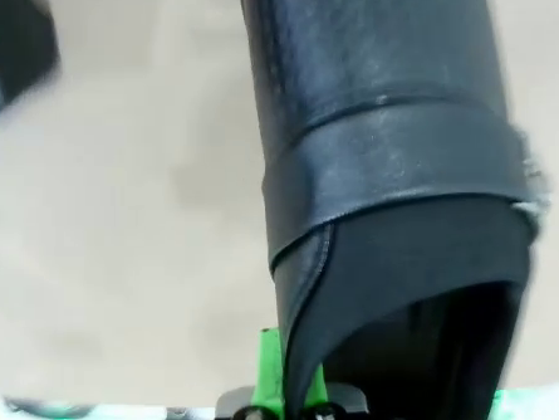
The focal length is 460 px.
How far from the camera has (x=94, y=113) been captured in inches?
10.36

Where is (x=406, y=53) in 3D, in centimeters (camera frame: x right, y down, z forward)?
(2.7, -3.4, 9.1)

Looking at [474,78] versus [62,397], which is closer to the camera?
[474,78]

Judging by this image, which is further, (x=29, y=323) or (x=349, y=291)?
(x=29, y=323)

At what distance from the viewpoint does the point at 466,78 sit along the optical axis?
9.1 centimetres

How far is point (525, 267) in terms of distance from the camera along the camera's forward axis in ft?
0.279

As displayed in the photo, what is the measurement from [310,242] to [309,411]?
1.71 inches

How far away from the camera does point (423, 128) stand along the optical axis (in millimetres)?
87

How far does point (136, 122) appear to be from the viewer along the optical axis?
264 mm

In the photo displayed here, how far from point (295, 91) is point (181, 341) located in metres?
0.270

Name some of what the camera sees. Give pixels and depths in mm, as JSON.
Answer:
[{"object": "shoe", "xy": [386, 132], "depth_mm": 89}]

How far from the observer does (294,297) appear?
0.096 m

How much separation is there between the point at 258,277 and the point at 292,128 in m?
0.210

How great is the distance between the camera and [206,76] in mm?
251

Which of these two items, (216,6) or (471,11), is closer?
(471,11)

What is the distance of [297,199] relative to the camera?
3.79 inches

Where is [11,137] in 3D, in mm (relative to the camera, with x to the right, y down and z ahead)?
(-181, -53, 272)

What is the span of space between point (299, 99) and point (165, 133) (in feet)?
0.603
